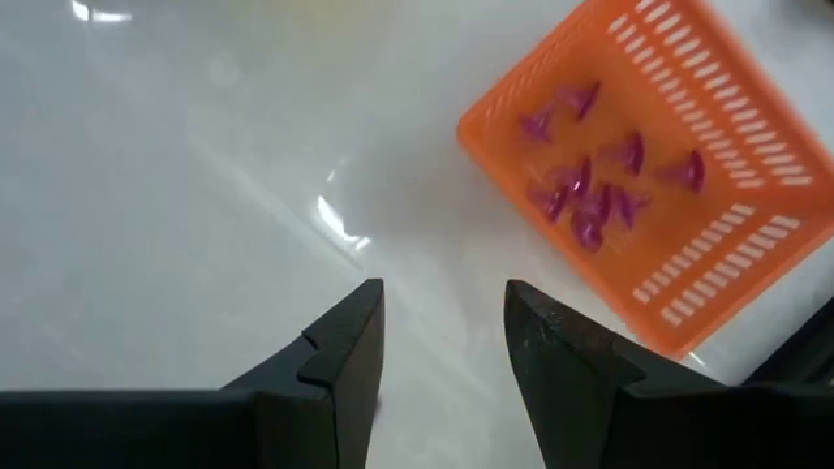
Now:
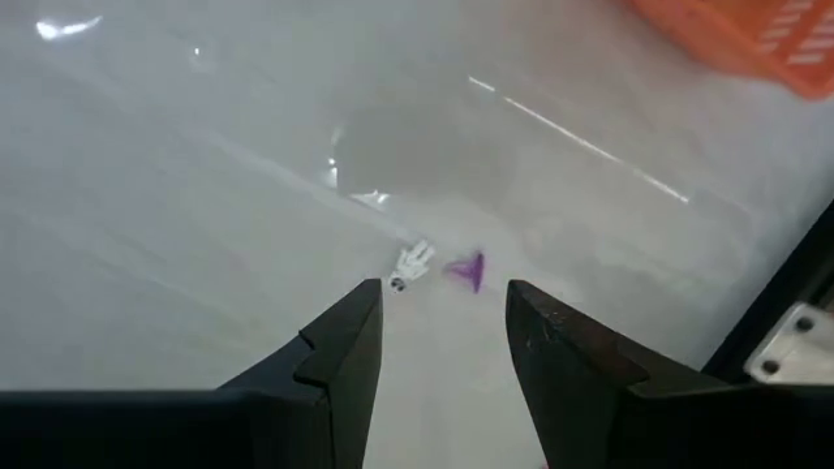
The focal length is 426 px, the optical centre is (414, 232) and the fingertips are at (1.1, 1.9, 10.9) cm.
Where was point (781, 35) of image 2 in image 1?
[656, 289]
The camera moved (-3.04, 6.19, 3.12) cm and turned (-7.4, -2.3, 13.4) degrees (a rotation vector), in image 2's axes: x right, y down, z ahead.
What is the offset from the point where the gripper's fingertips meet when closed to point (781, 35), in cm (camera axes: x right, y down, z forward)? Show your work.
In image 1: (656, 289)
Lens distortion: small
Corrected for the turn = (656, 289) rotated by (7.4, 2.3, -13.4) degrees = (679, 174)
Parallax in y = 174 − 35 = 139 px
Pixels from centre = 174 − 232 = -58 px
Depth = (focal length × move down − pixels from centre × move ahead) / parallax = (426 × 6.19 − (-58) × 3.12) / 139 = (2636.94 − (-180.96)) / 139 = 2817.9 / 139 = 20.3 cm
Right of the camera ≈ 17.7 cm
Down from the camera ≈ -9.5 cm
From the fingertips = (right, down, depth) − fingertips = (17.7, -9.5, 20.3) − (1.1, 1.9, 10.9) = (16.6, -11.4, 9.4) cm
Between the fingers? no
